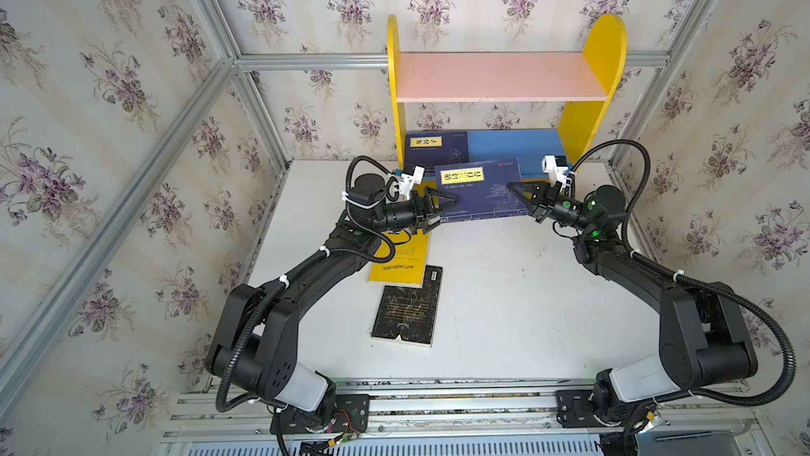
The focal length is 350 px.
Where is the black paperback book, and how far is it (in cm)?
(405, 314), 86.6 cm
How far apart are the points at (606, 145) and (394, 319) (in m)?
0.626
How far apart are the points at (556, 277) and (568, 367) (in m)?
0.233
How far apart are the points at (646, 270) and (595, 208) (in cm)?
14.0
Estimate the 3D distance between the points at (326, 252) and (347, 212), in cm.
10.6
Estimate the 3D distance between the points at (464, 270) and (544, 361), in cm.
29.2
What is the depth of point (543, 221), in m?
0.759
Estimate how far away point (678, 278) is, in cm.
50.5
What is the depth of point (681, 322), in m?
0.455
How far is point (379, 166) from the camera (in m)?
0.763
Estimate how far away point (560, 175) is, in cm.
76.6
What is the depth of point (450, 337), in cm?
85.3
